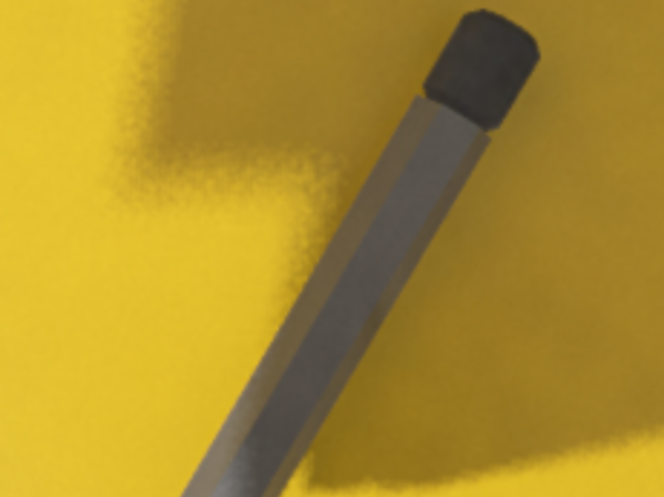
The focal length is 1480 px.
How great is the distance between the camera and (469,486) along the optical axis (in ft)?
0.436

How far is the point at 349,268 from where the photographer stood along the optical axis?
0.405 ft

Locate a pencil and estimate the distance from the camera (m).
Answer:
(357, 282), 0.124 m

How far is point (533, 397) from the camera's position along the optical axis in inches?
5.23

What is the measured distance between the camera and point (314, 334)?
12.3cm

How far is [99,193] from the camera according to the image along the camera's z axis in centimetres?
12.8

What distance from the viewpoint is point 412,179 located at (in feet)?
0.405
